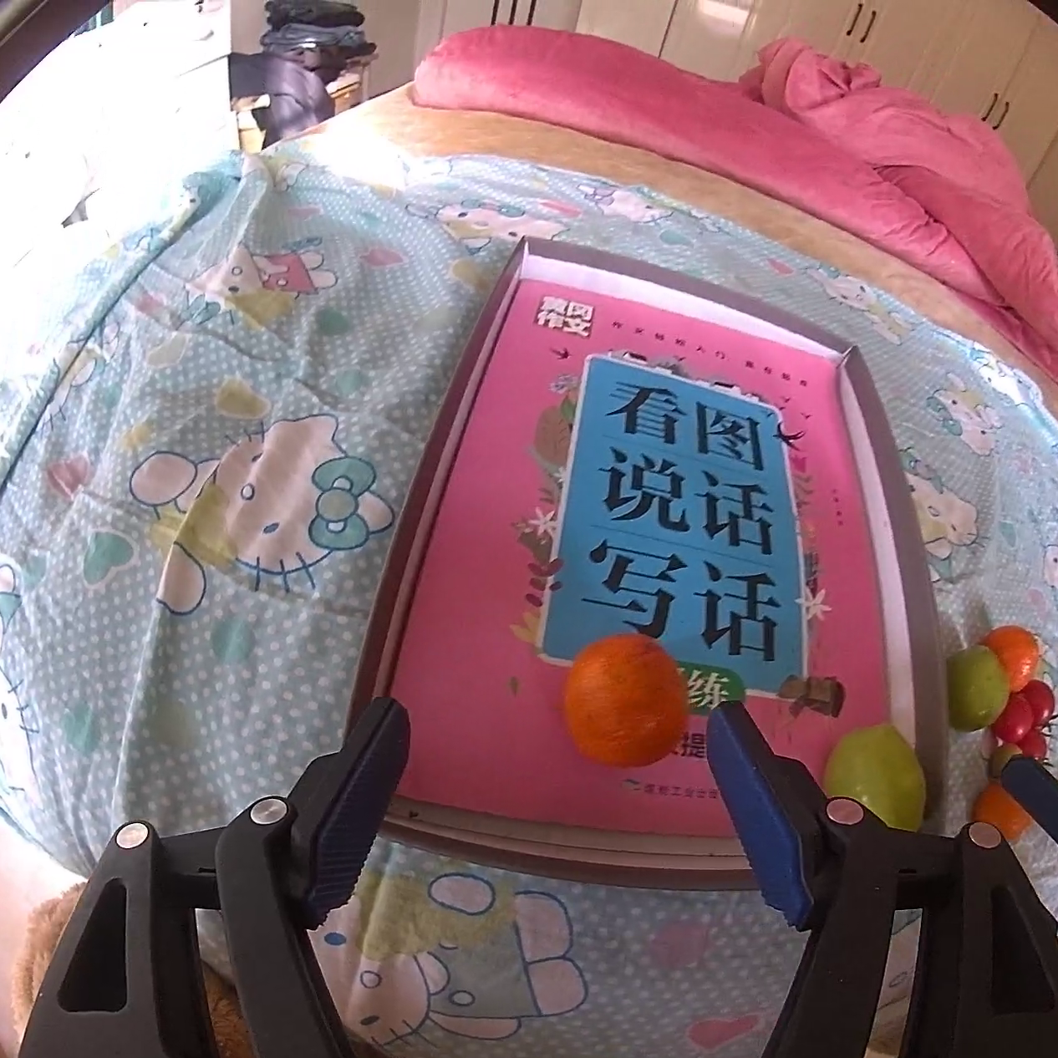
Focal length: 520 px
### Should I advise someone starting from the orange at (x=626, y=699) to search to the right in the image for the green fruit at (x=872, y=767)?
yes

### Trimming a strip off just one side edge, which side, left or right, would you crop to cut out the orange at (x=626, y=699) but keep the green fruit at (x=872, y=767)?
left

